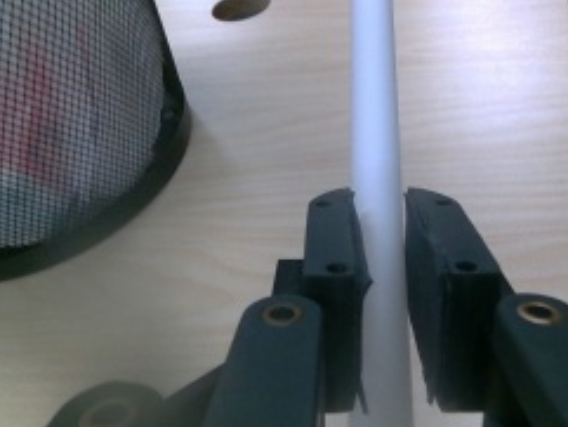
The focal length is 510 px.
Tell me whether the point at <123, 310> is closer to the camera than the long white tube seen at <378, 130>. Answer yes or no. no
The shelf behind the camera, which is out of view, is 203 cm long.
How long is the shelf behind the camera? The shelf behind the camera is 203 cm long.
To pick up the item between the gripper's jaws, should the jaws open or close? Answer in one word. Close
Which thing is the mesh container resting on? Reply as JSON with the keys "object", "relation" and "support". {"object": "mesh container", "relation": "on", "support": "light wood-grain surface"}
Could you estimate how far the point at <272, 331> is from the camera? Use a full sentence. Along the camera's viewing axis, the point at <272, 331> is 67 mm out.
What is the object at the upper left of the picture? It is a dark wire mesh container with a solid rim.
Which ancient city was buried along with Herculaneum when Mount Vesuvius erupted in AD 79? Pompeii was buried along with Herculaneum in that eruption.
